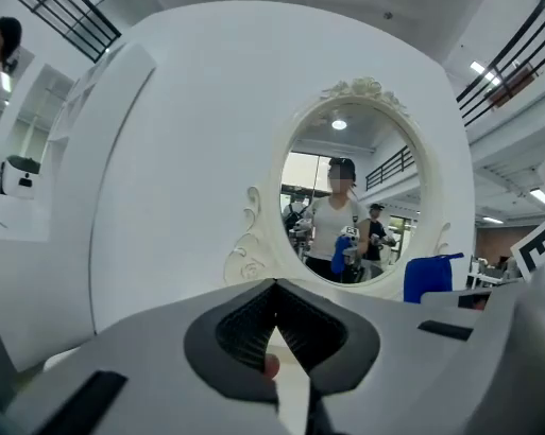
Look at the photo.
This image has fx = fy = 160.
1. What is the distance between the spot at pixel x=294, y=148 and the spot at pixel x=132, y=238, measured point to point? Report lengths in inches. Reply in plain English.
Just about 28.2 inches.
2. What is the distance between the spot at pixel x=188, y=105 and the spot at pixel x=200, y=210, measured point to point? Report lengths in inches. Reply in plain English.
Just about 18.5 inches.
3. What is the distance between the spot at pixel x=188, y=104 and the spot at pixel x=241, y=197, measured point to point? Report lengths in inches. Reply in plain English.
Just about 20.0 inches.
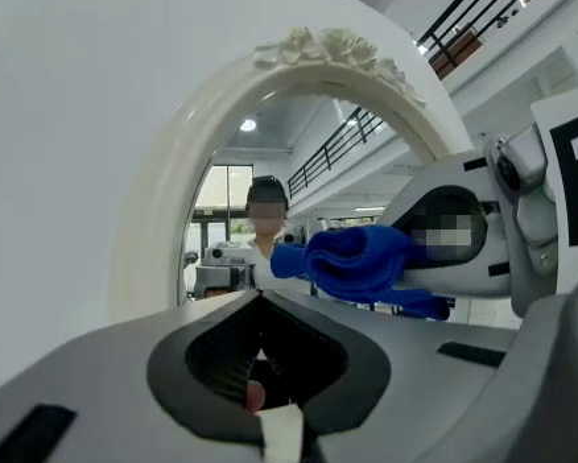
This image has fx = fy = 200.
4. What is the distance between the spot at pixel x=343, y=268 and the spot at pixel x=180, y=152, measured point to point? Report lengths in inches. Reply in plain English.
Just about 5.9 inches.
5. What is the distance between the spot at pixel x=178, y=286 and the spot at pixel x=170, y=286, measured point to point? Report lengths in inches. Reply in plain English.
Just about 0.4 inches.
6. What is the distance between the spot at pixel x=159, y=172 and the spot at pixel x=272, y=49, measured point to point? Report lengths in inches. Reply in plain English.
Just about 7.9 inches.
